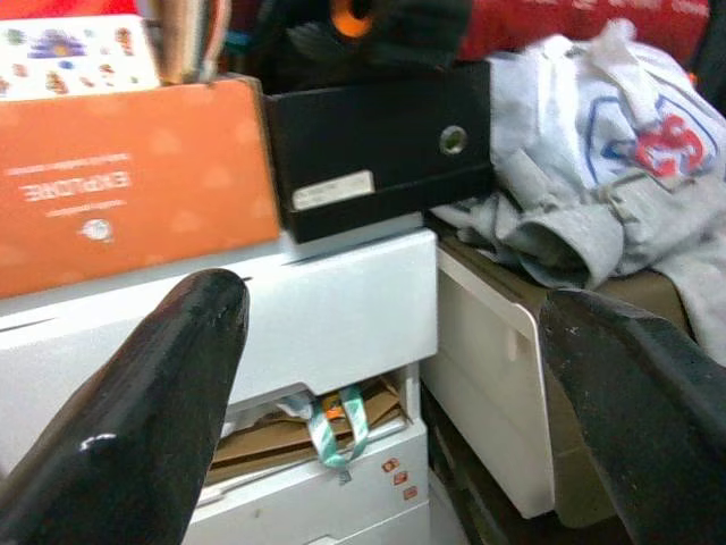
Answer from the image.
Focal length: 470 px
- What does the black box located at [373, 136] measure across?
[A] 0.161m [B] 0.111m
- [B] 0.111m
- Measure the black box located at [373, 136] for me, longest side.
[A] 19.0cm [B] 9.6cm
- [A] 19.0cm
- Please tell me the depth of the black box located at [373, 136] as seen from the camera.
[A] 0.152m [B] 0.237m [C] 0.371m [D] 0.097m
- [C] 0.371m
